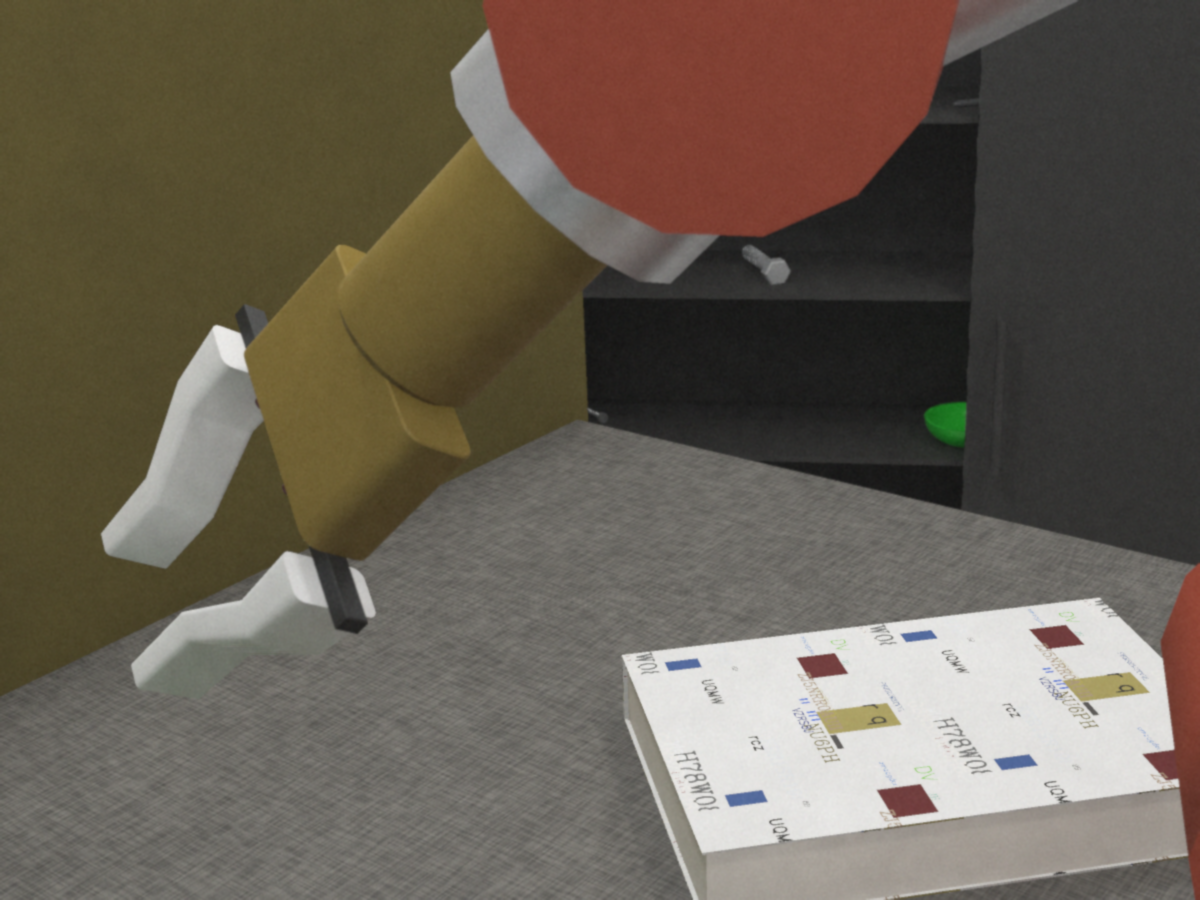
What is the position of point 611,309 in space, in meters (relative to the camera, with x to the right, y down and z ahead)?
(0.013, -0.161, 1.945)

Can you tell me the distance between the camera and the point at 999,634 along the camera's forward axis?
79.4 centimetres

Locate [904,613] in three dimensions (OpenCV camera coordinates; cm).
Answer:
(16.0, 8.6, 89.2)

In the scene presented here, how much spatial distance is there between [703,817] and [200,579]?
1.259 feet

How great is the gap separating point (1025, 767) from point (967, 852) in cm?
4.6

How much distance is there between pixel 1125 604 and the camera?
35.11 inches

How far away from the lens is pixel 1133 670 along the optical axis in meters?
0.76

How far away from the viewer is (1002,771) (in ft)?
2.25

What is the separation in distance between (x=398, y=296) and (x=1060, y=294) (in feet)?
4.35

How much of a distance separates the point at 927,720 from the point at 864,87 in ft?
1.35

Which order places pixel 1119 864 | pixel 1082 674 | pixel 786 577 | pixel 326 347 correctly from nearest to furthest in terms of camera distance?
pixel 326 347 → pixel 1119 864 → pixel 1082 674 → pixel 786 577

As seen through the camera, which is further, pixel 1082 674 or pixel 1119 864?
pixel 1082 674

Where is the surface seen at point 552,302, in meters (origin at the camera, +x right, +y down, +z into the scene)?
(-0.013, -0.039, 0.454)

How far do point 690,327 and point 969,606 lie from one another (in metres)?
1.07

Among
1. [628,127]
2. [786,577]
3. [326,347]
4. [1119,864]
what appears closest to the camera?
[628,127]

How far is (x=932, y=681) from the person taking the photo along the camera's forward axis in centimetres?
75.5

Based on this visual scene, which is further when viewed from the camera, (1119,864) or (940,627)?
(940,627)

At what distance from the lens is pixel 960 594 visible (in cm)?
91.0

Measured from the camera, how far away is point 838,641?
0.79 m

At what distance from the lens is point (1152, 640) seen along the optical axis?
854 mm

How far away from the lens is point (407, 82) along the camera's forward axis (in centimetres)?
98.7

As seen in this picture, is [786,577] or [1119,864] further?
[786,577]

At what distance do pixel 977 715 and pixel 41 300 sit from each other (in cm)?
47.9
